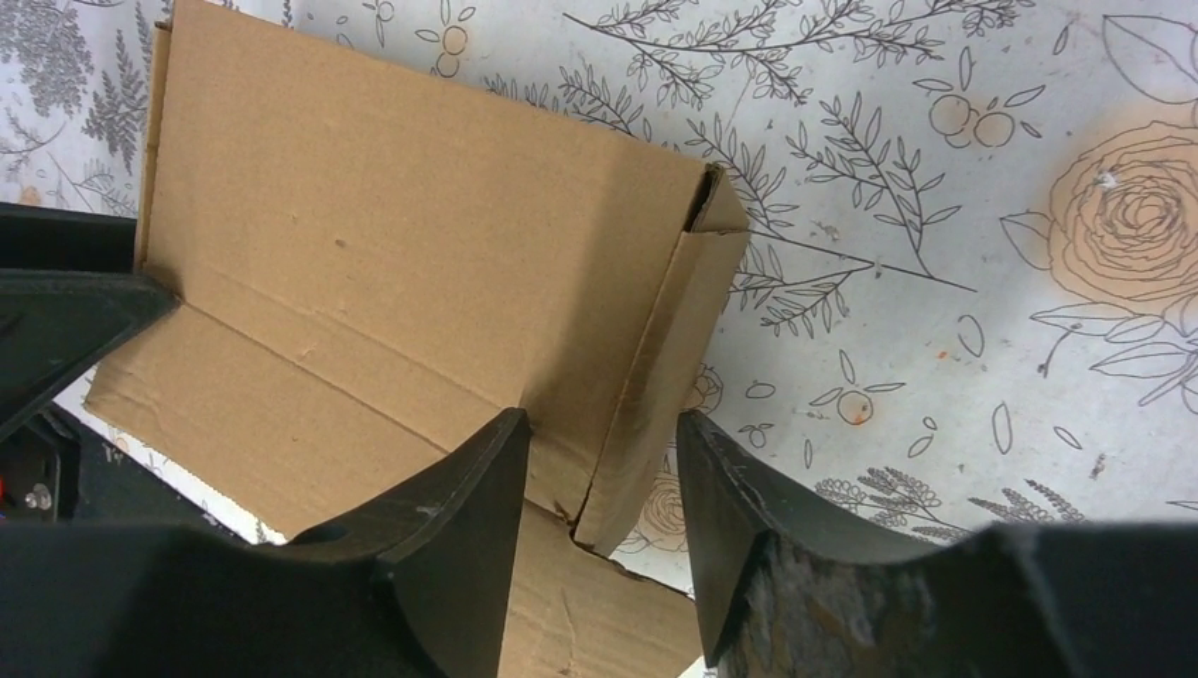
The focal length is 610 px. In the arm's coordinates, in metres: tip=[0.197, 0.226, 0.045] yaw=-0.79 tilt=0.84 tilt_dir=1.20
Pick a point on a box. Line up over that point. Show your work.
Box: pixel (438, 254)
Going straight down, the gripper lands at: (601, 421)
Gap right in the image: about -0.041 m
Gap up in the image: about 0.041 m
Image right, in the arm's axes = (cos(yaw), sin(yaw)) = (cos(-0.79), sin(-0.79)) = (0.704, -0.710)
Image up, in the arm's axes = (-sin(yaw), cos(yaw)) = (0.710, 0.704)
Move = gap right * image right + gap up * image up = -0.041 * (0.704, -0.710) + 0.041 * (0.710, 0.704) = (0.000, 0.058) m
New position = tip + move = (0.197, 0.226) + (0.000, 0.058) = (0.197, 0.284) m
Distance to move = sqrt(0.000^2 + 0.058^2) = 0.058 m
Lined up before moving (within 0.02 m)? 0.058 >= 0.02, so no
